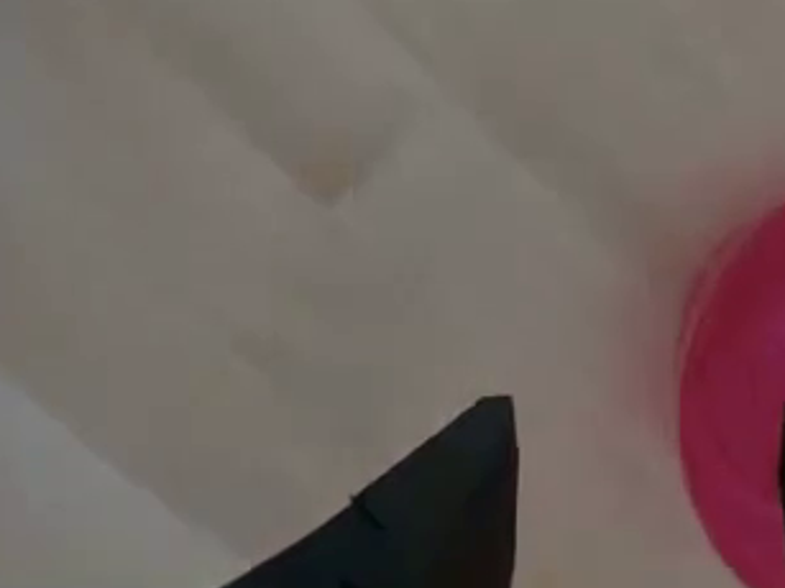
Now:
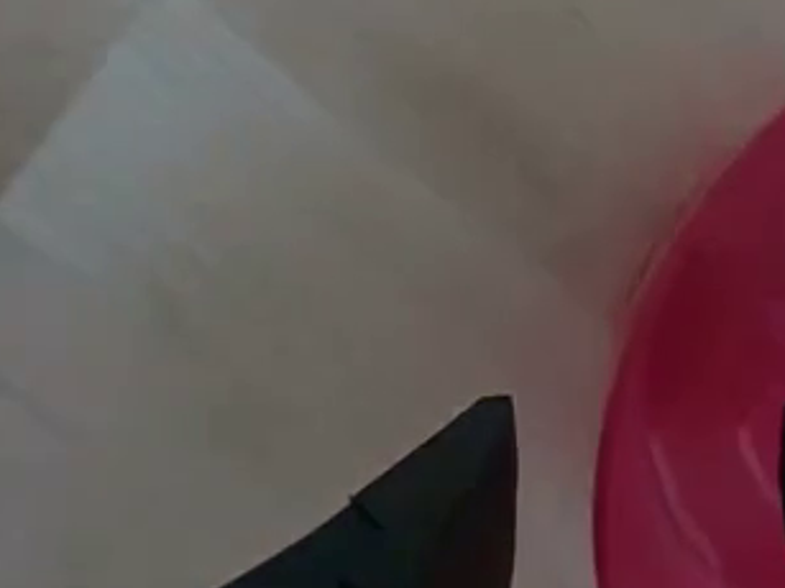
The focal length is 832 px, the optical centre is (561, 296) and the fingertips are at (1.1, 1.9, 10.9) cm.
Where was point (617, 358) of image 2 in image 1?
[684, 344]
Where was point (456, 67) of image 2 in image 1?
[589, 136]
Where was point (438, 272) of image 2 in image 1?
[571, 262]
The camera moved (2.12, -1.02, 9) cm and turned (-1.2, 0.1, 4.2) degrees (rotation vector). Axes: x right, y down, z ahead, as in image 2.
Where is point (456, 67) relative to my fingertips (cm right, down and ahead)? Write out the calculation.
Same point in image 1: (589, 136)
Lens distortion: small
Corrected for the turn = (589, 136) rotated by (1.2, -0.1, -4.2) degrees = (575, 116)
Disparity in x = 575 - 456 = 119 px
Pixels from centre = 575 - 561 = 14 px
Depth = (focal length × move right - pixels from centre × move ahead) / disparity = (832 × 2.12 - 14 × 9) / 119 = (1763.84 - 126) / 119 = 1637.84 / 119 = 13.8 cm
Right of the camera = (x - centre x) × depth / focal length = (456 - 561) × 13.8 / 832 = -1.7 cm
Down from the camera = (y - centre y) × depth / focal length = (67 - 296) × 13.8 / 832 = -3.8 cm
From the fingertips = (right, down, depth) - fingertips = (-1.7, -3.8, 13.8) - (1.1, 1.9, 10.9) = (-2.8, -5.7, 2.9) cm
Between the fingers? no
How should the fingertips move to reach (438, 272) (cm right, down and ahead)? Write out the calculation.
Same point in image 1: (571, 262)
Lens distortion: small
Corrected for the turn = (571, 262) rotated by (1.2, -0.1, -4.2) degrees = (566, 244)
Disparity in x = 566 - 438 = 128 px
Pixels from centre = 566 - 561 = 5 px
Depth = (focal length × move right - pixels from centre × move ahead) / disparity = (832 × 2.12 - 5 × 9) / 128 = (1763.84 - 45) / 128 = 1718.84 / 128 = 13.4 cm
Right of the camera = (x - centre x) × depth / focal length = (438 - 561) × 13.4 / 832 = -2.0 cm
Down from the camera = (y - centre y) × depth / focal length = (272 - 296) × 13.4 / 832 = -0.4 cm
From the fingertips = (right, down, depth) - fingertips = (-2.0, -0.4, 13.4) - (1.1, 1.9, 10.9) = (-3.1, -2.3, 2.5) cm
Between the fingers? no
